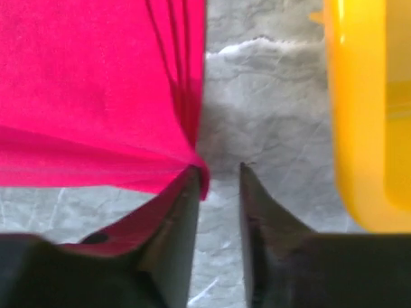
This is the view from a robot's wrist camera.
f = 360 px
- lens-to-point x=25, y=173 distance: 16.8 cm.
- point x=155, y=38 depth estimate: 13.9 cm.
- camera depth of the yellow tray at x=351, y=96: 8.5 cm.
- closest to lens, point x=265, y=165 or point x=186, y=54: Point x=186, y=54.
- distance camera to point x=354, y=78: 8.3 cm.
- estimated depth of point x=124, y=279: 6.2 cm.
